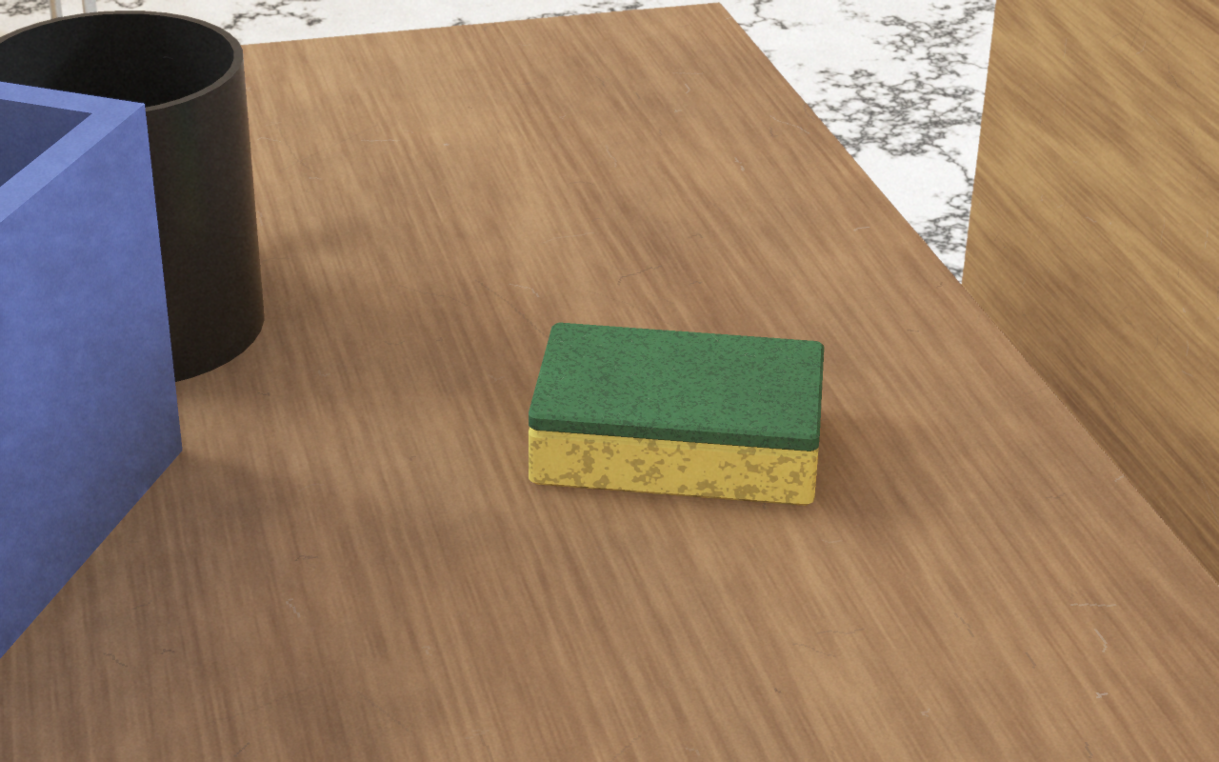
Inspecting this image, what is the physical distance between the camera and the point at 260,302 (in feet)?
2.38

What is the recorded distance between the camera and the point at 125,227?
0.60 m

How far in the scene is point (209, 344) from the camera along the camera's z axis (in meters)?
0.70

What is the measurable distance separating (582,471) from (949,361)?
0.492 feet

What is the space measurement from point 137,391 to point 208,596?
7.0 cm

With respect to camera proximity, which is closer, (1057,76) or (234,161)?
(234,161)

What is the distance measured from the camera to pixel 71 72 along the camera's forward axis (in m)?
0.72

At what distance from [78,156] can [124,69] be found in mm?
162

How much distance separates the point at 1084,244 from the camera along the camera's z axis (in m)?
0.99

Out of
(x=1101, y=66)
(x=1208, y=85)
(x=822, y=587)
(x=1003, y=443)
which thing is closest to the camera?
(x=822, y=587)

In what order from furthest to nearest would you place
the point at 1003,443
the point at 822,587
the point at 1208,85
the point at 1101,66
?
the point at 1101,66, the point at 1208,85, the point at 1003,443, the point at 822,587

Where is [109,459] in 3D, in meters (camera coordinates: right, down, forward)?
(-0.148, 0.023, 0.616)

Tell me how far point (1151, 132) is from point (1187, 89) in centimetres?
3.7

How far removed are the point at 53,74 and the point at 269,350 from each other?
12.0 centimetres

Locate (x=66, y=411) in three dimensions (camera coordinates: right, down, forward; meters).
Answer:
(-0.153, 0.008, 0.586)

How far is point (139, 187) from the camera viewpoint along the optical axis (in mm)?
606

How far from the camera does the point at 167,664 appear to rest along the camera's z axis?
574 millimetres

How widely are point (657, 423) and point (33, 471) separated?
0.600ft

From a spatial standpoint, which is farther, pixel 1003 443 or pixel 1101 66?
pixel 1101 66

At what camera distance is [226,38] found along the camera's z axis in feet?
2.28

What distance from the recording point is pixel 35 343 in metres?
0.56

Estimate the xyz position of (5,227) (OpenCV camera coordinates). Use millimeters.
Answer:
(-156, -40, 539)
